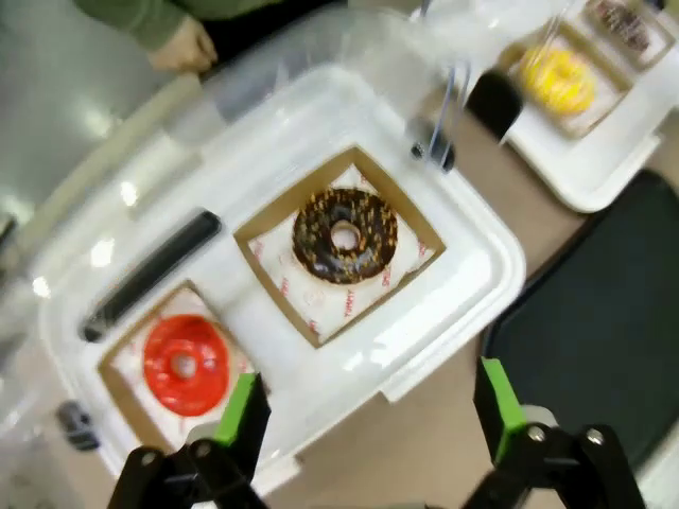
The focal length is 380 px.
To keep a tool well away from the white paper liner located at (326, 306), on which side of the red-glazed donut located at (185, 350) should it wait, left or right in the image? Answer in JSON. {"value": "left"}
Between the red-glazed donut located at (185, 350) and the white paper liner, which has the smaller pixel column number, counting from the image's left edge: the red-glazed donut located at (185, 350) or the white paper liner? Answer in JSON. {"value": "the red-glazed donut"}
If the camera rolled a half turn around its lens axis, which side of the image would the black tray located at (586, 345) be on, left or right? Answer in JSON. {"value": "left"}
